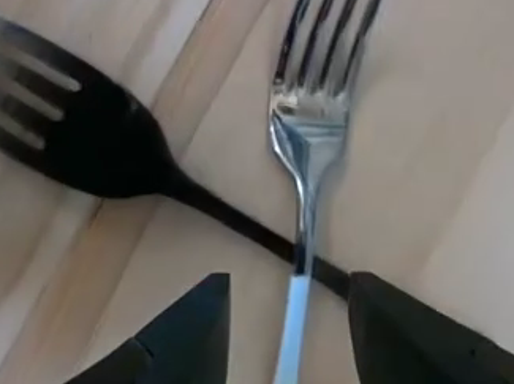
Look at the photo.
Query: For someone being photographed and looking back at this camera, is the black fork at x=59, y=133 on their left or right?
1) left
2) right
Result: 2)
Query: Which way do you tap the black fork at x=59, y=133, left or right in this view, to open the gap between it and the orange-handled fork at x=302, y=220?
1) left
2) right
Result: 1)
